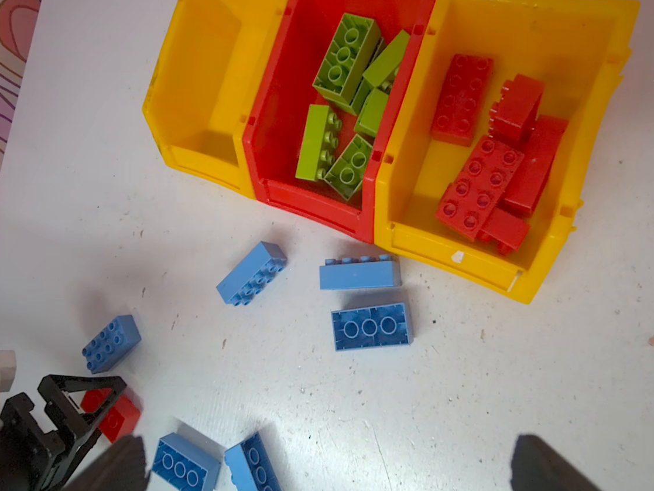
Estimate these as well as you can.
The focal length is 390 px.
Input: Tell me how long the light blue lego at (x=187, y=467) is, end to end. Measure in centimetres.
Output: 6.8 centimetres
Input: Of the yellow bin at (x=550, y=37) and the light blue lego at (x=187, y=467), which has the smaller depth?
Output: The yellow bin
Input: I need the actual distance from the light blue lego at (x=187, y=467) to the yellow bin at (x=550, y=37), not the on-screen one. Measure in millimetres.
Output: 456 millimetres
